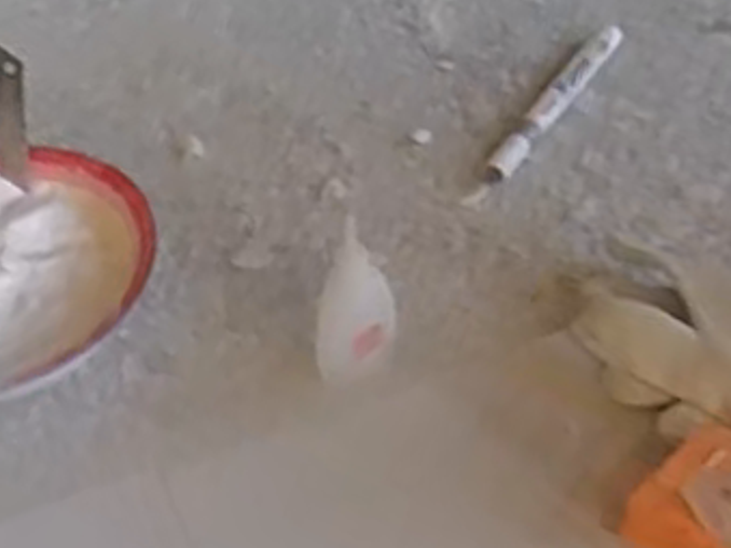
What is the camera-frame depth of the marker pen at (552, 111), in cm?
79.3
